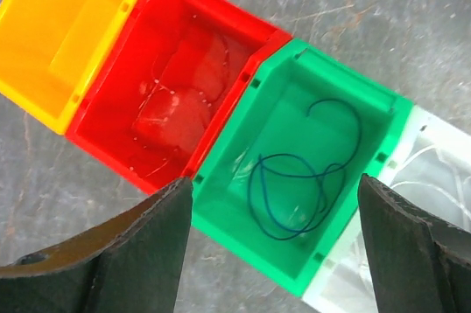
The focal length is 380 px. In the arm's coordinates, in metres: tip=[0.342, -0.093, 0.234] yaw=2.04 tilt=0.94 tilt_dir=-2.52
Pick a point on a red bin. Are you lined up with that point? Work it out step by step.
Red bin: pixel (193, 48)
Spot straight below the gripper: (323, 170)
Gap right in the image ≈ -0.131 m
Gap up in the image ≈ 0.125 m
Image right, in the arm's axes = (cos(yaw), sin(yaw)) = (cos(2.04), sin(2.04)) = (-0.452, 0.892)
Image up, in the arm's axes = (-sin(yaw), cos(yaw)) = (-0.892, -0.452)
Move = gap right · image right + gap up · image up = -0.131 · (-0.452, 0.892) + 0.125 · (-0.892, -0.452) = (-0.052, -0.173) m
New position = tip + move = (0.342, -0.093) + (-0.052, -0.173) = (0.290, -0.266) m
Distance to move = √((-0.052)² + (-0.173)²) = 0.181 m
Lined up (within 0.02 m)? 0.181 ≥ 0.02, so no
